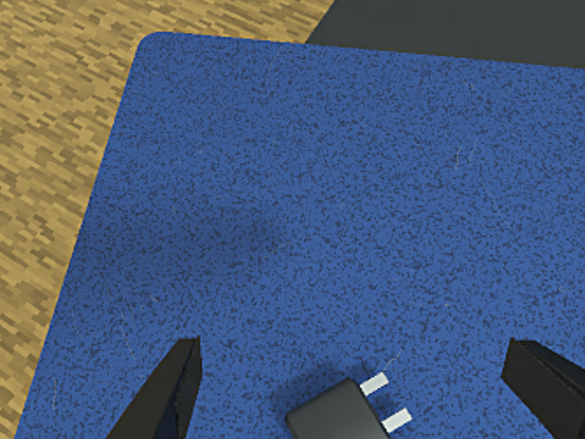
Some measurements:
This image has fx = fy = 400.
Distance between the plug seen at x=343, y=429 and pixel x=406, y=195 please
Measure in m. -> 0.158 m.
Can you tell how far the plug seen at x=343, y=429 is from the camera in m? -> 0.193 m.
In three-dimensional space, how far apart are pixel x=204, y=64 and pixel x=404, y=332 in m? -> 0.247 m.
am i right that pixel x=404, y=332 is further from camera than pixel x=76, y=195
Answer yes or no. -> No.
